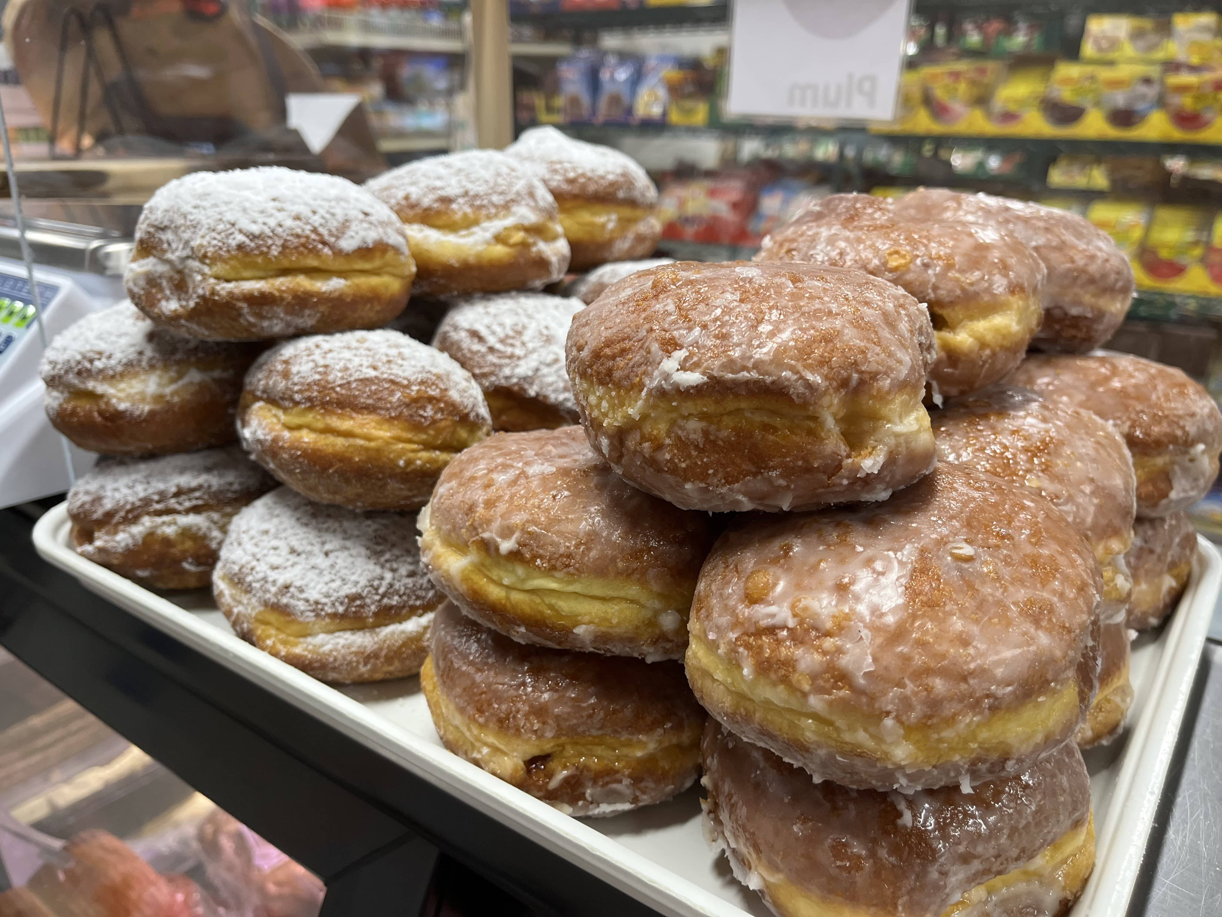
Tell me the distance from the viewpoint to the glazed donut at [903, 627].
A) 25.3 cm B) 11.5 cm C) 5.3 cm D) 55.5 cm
A
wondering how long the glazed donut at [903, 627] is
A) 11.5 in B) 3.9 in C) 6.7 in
B
